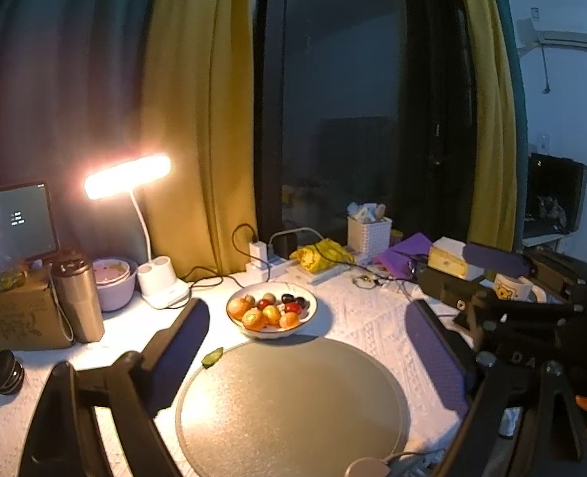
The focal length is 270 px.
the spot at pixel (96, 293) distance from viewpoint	15 inches.
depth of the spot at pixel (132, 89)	17 inches.
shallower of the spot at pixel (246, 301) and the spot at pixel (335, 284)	The spot at pixel (246, 301).
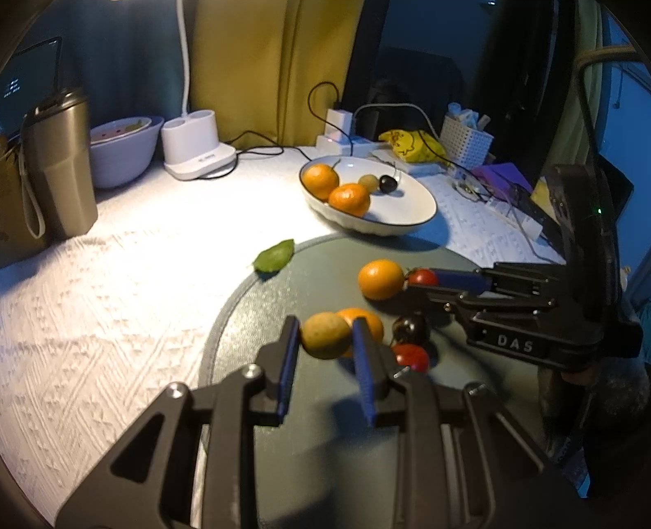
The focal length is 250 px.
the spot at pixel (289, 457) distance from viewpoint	4 inches.
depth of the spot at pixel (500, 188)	16 inches.
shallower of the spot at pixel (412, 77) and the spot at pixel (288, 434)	The spot at pixel (288, 434).
